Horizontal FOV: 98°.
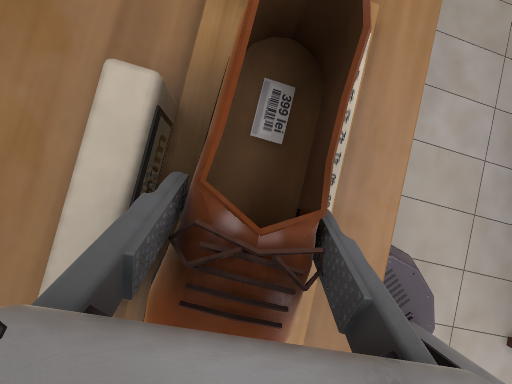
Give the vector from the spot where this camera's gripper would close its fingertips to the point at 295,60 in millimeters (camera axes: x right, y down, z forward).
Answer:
(31, -96, 5)

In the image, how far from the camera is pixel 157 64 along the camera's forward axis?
191 mm

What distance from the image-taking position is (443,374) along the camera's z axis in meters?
0.048

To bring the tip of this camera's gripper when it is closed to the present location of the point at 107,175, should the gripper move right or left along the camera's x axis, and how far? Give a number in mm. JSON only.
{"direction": "left", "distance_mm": 82}

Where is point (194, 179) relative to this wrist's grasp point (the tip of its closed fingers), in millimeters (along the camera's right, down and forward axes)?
(-25, -12, -43)

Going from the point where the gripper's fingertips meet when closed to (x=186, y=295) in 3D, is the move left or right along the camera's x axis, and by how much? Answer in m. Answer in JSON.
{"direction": "left", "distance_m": 0.027}

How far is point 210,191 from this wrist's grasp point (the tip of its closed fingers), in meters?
0.057

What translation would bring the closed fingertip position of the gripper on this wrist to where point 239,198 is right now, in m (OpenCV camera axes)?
(-0.008, -0.002, 0.008)

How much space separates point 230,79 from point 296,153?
72 millimetres

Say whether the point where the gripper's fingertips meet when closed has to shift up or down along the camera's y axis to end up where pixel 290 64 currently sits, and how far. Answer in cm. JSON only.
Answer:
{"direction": "up", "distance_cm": 9.3}

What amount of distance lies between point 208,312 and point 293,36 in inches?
6.76

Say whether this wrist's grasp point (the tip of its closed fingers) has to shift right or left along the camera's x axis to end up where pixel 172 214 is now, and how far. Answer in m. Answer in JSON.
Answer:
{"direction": "left", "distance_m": 0.037}

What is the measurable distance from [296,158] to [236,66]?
0.246 ft

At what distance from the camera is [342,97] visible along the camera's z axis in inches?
4.07

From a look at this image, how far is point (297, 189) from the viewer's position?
15.6 cm

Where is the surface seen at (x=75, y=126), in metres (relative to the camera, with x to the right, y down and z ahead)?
(-0.148, -0.054, 0.181)

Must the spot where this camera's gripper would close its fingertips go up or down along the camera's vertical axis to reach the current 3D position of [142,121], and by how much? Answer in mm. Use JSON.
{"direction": "up", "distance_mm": 49}

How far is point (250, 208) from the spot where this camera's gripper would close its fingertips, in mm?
12

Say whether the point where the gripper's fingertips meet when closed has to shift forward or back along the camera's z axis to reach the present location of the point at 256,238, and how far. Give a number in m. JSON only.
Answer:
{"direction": "back", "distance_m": 0.057}

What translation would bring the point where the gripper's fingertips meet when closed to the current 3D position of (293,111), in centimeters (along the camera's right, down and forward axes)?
(3.0, -6.2, 0.5)
